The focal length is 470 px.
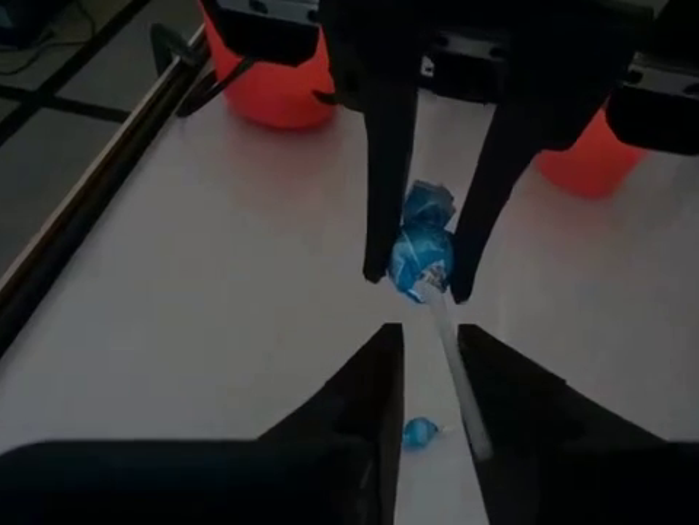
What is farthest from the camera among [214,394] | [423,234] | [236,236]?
[236,236]

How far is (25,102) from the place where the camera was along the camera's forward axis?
182.6 cm

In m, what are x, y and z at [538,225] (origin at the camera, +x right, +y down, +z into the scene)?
(0.213, -0.042, 0.515)

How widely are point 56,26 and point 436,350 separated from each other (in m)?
2.441

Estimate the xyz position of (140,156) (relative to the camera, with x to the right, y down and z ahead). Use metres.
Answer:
(-0.220, -0.112, 0.522)

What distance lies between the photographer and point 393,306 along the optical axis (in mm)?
434

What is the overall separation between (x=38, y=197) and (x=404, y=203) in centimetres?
174.6

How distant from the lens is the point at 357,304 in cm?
43.3

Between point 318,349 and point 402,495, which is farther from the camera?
point 318,349

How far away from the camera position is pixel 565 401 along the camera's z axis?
0.218ft

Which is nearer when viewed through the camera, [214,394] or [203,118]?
[214,394]

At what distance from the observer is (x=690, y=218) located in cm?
54.7

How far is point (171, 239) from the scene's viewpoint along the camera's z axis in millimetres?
460

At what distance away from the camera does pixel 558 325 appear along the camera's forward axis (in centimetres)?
43.6

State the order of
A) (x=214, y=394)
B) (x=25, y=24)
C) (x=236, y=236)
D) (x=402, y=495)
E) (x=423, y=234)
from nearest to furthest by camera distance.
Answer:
(x=423, y=234), (x=402, y=495), (x=214, y=394), (x=236, y=236), (x=25, y=24)

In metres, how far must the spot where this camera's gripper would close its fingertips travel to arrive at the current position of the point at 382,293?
0.335

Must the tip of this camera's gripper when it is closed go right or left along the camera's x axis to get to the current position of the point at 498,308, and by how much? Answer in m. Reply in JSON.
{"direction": "right", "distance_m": 0.123}

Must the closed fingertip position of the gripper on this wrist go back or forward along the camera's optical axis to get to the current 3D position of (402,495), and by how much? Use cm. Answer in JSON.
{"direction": "forward", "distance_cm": 22.9}

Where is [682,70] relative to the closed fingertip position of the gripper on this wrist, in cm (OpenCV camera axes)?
(7.7, -7.7, 2.1)

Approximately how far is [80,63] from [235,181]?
6.263 ft

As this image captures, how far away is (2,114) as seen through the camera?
5.831 feet

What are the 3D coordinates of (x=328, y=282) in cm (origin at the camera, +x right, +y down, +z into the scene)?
(-1.9, 1.8, 44.6)

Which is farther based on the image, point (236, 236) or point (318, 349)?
point (236, 236)

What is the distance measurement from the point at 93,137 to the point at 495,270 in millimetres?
1706

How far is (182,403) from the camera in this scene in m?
0.367

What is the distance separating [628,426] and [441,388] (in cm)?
34.2

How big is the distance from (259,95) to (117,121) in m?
1.532
